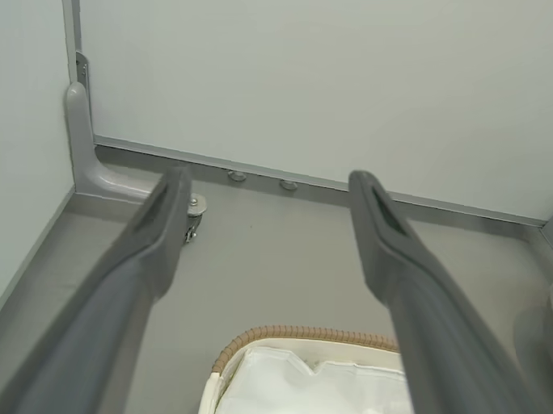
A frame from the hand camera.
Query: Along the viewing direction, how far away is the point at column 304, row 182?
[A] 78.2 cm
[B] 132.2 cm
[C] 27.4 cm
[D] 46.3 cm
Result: A
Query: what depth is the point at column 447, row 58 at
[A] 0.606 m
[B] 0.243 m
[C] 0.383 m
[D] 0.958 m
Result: A
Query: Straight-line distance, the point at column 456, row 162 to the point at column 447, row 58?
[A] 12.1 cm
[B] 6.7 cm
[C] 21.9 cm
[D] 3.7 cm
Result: C
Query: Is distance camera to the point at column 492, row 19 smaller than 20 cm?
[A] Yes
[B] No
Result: B
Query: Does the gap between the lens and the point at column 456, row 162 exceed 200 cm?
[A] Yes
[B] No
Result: B
